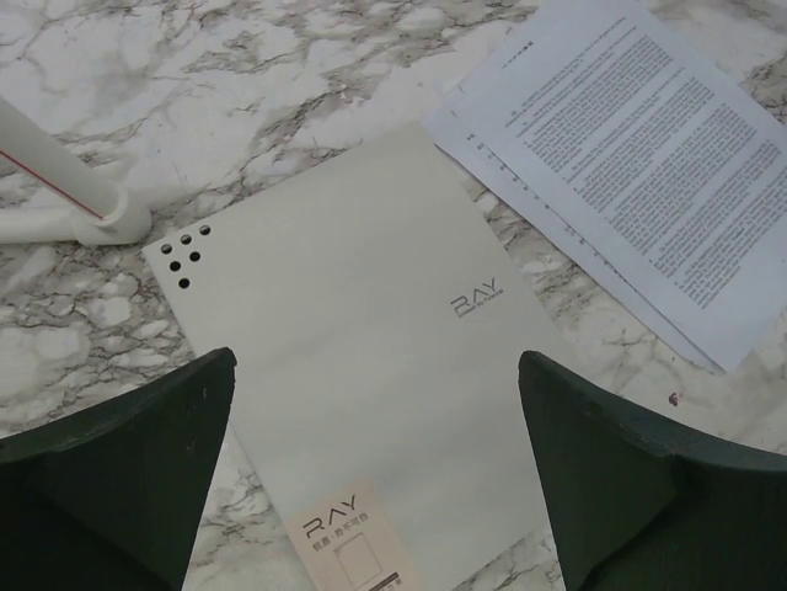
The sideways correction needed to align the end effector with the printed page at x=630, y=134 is 20.3 centimetres right.
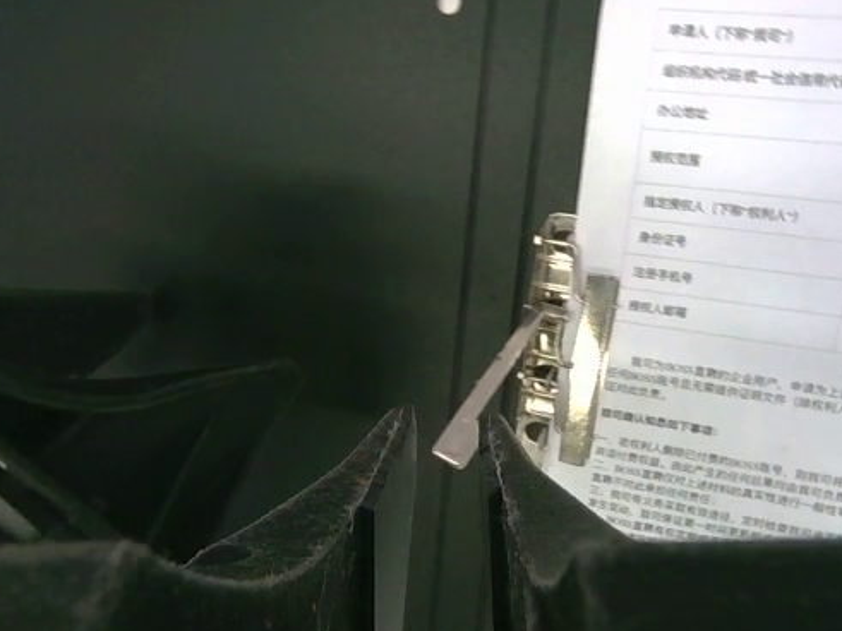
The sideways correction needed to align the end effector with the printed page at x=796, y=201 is 10.5 centimetres right.
